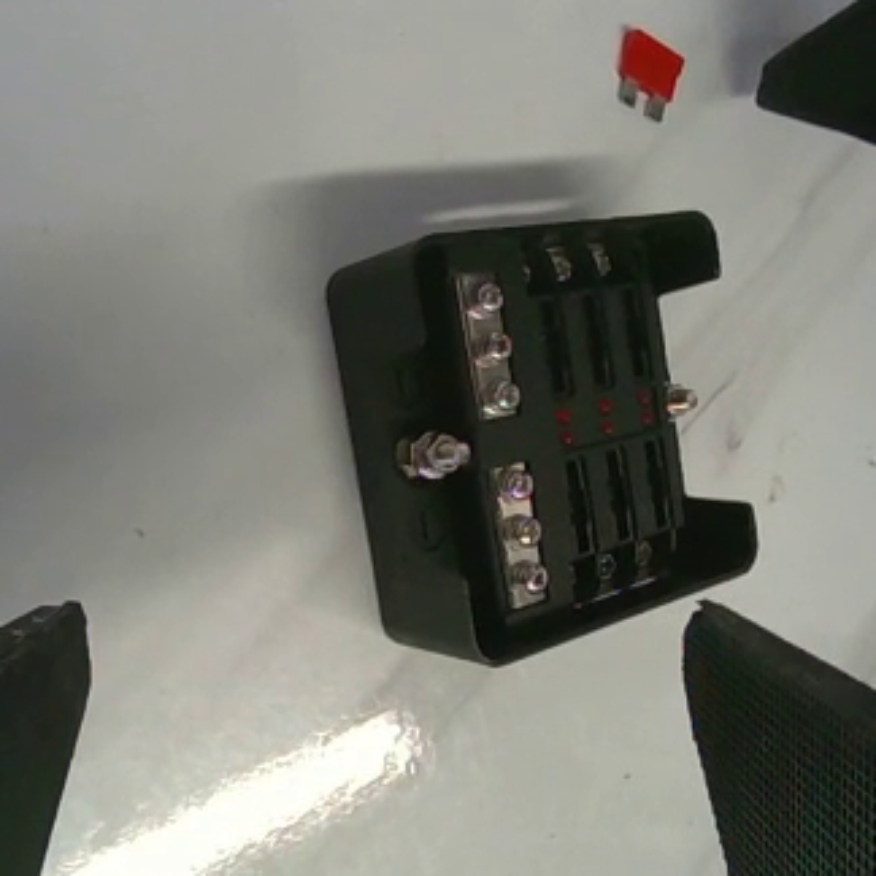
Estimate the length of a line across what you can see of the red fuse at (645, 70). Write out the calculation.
Actual span ≈ 1.9 cm
Endpoints: (629, 104), (660, 43)
Span in the image = √((660 − 629)² + (104 − 43)²) = 68 px
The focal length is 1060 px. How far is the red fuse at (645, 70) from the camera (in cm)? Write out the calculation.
Depth = focal length × actual span ÷ span in the image = 1060 × 1.9 ÷ 68 = 29.6 cm
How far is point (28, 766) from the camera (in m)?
0.127
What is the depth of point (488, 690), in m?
0.250
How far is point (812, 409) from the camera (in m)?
0.316
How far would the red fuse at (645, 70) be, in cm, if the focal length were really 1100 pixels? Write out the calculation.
Depth = focal length × actual span ÷ span in the image = 1100 × 1.9 ÷ 68 = 30.7 cm
